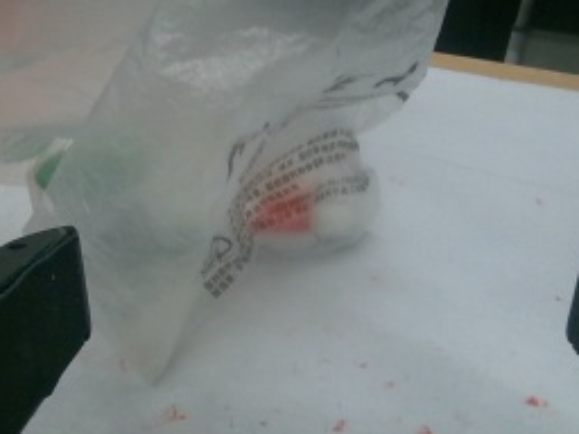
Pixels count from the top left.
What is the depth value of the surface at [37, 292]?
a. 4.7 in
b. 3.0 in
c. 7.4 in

b

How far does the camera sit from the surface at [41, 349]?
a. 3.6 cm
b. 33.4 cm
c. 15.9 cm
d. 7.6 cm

d

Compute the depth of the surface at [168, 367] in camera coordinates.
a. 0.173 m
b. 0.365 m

a

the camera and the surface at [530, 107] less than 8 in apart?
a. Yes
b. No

b

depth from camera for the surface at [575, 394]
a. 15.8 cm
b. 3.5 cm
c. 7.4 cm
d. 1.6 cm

a

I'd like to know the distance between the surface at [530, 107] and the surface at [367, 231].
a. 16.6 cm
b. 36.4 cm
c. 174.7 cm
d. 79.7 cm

a

